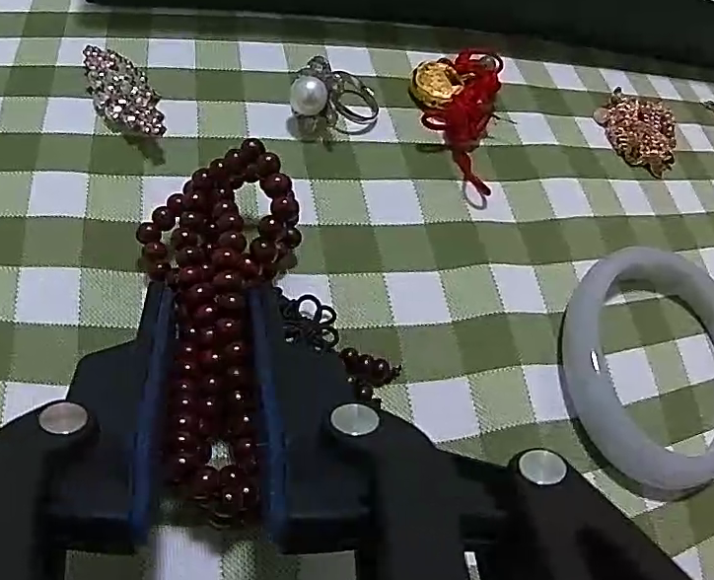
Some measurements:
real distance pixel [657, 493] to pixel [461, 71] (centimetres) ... 14.1
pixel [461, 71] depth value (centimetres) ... 18.9
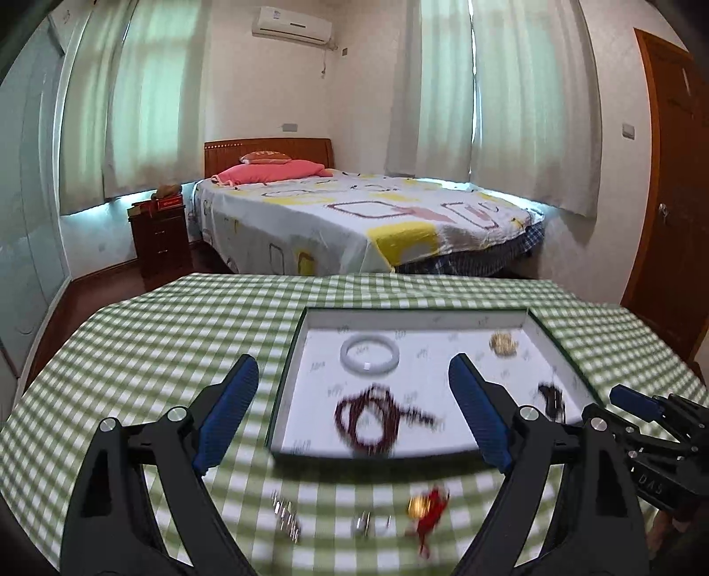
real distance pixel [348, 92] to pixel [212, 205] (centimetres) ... 192.8
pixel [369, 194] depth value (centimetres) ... 113.1
